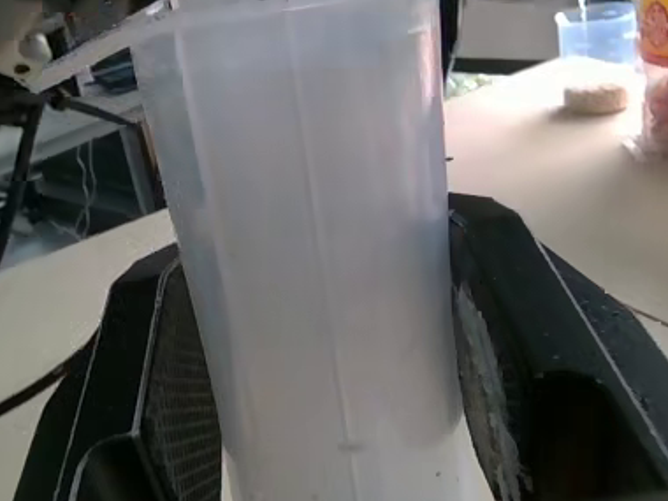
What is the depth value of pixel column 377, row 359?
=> About 0.082m
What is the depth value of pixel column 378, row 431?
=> About 0.086m
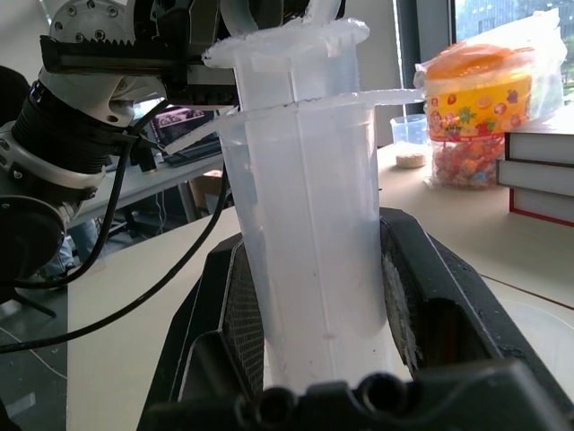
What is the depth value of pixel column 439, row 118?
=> About 0.524m
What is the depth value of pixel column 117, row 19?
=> About 0.183m
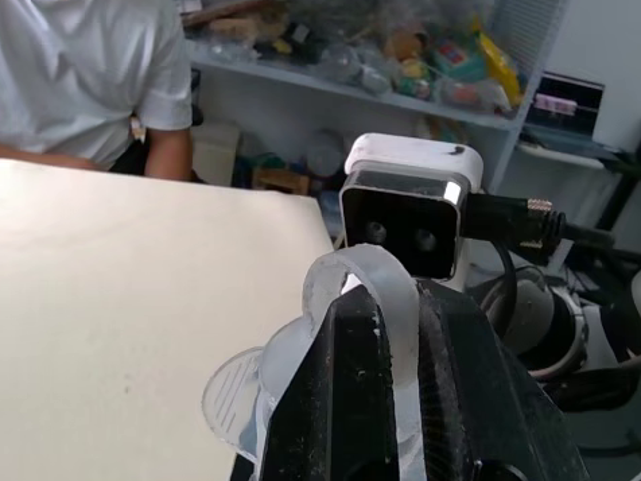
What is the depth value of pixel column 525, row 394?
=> About 0.067m
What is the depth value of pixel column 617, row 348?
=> About 0.322m
